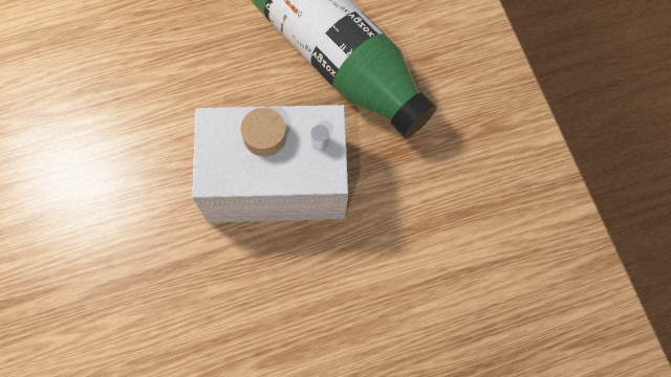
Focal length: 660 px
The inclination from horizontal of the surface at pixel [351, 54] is 24 deg.
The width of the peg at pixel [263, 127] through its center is 1.0 inches.
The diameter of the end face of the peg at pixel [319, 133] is 0.4 inches.
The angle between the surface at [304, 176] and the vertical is 90 deg.
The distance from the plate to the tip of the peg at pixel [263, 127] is 0.5 inches.
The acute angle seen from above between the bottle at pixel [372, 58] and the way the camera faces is 45 deg.
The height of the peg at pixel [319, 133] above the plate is 0.6 inches.
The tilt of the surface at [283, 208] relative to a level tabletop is 90 deg.
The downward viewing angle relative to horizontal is 71 deg.
